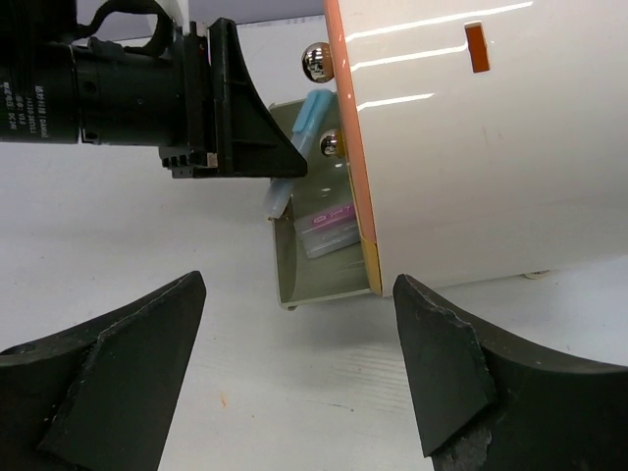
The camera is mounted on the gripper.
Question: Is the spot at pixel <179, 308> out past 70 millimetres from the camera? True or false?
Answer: True

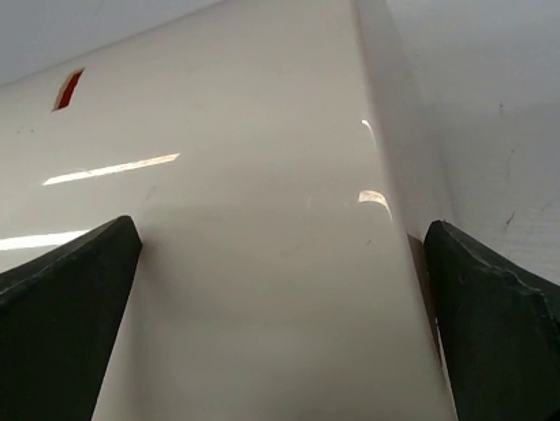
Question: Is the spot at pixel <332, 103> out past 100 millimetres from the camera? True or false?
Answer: True

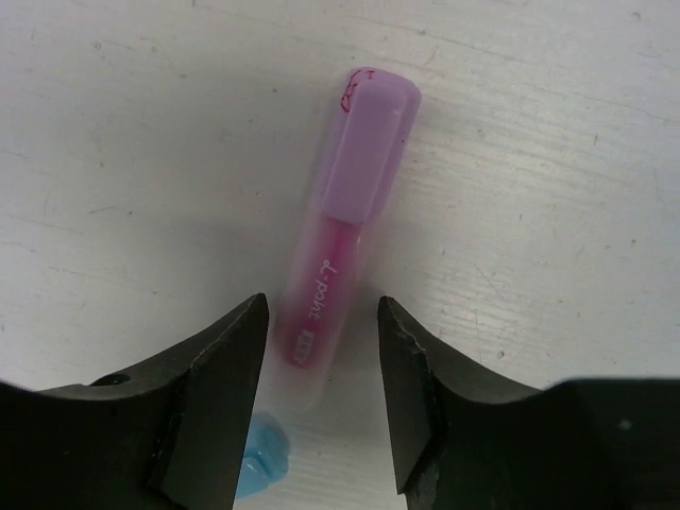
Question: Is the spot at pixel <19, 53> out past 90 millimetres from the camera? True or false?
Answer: True

